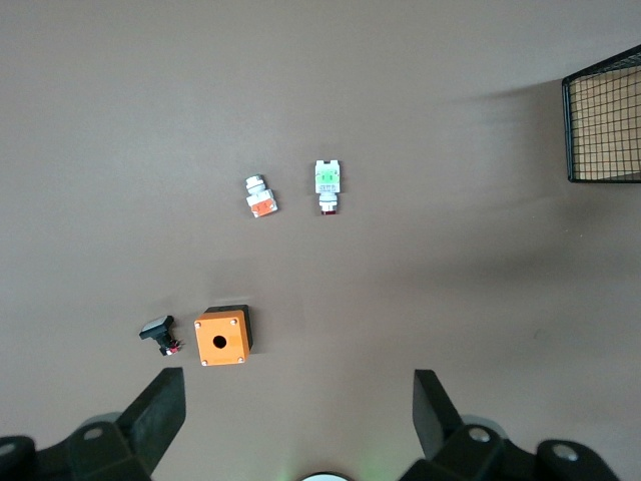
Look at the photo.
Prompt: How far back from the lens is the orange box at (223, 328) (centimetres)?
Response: approx. 60.8 cm

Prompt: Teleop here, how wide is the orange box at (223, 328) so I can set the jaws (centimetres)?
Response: approx. 8.4 cm

